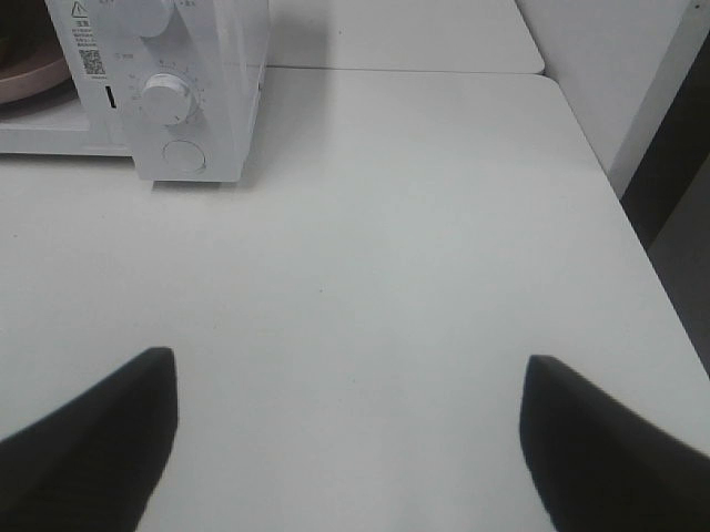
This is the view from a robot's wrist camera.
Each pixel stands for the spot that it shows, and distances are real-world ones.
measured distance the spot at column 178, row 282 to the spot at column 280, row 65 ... 14.2 inches.
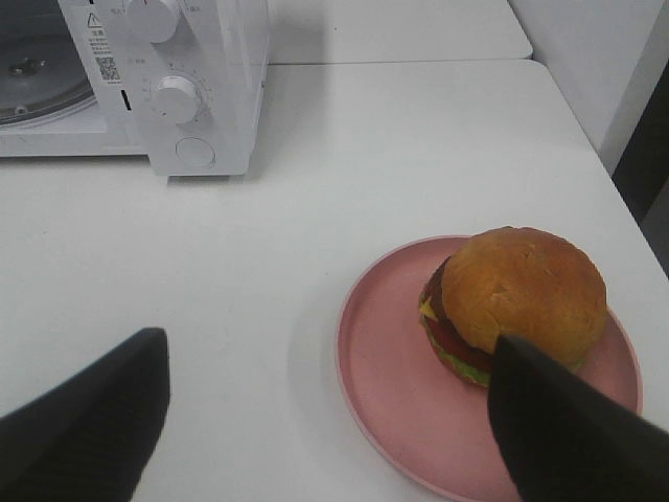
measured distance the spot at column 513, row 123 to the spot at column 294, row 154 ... 9.8 inches.
